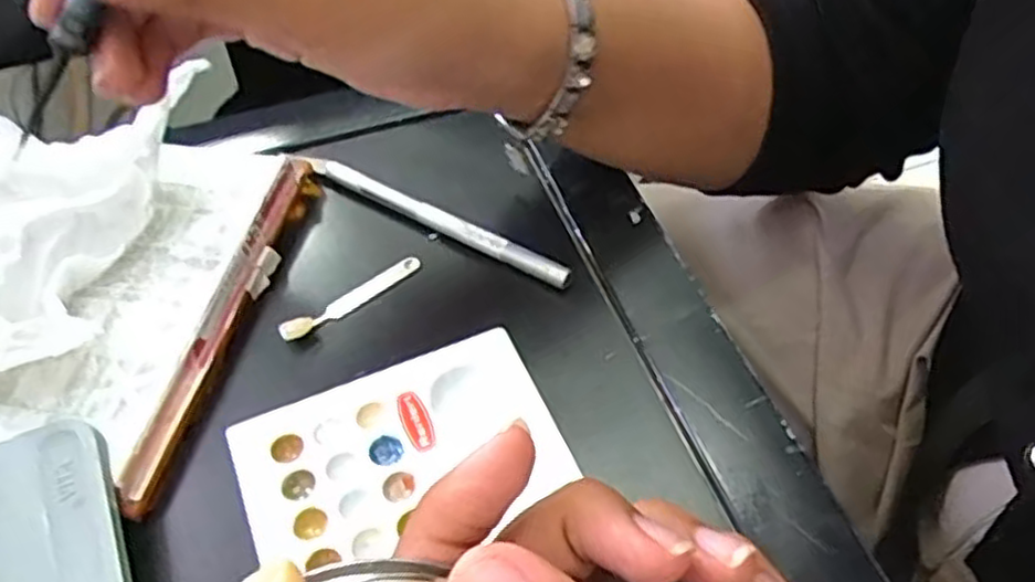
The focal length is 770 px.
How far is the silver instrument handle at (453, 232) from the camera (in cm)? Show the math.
Opposite edges: (305, 161), (570, 282)
Actual size ≈ 11.3 cm
Size in pixels = √((570 − 305)² + (282 − 161)²) = 291 px
Depth = focal length × actual size ÷ size in pixels = 770 × 11.3 ÷ 291 = 29.9 cm
